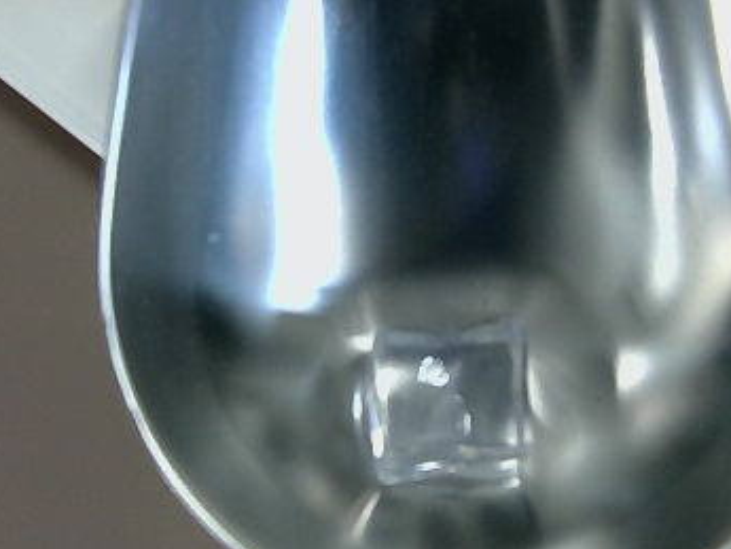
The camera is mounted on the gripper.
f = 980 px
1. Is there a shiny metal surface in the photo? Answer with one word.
Yes
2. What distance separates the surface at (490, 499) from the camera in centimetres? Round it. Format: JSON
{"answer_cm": 14}
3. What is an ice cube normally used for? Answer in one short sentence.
It is used to keep drinks cold.
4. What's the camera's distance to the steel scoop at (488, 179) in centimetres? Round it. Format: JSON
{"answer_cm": 16}
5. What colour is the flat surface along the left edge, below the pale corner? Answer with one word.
Brown
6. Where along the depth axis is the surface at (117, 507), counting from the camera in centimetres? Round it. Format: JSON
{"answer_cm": 37}
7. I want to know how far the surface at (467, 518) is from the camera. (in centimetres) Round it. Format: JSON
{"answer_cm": 14}
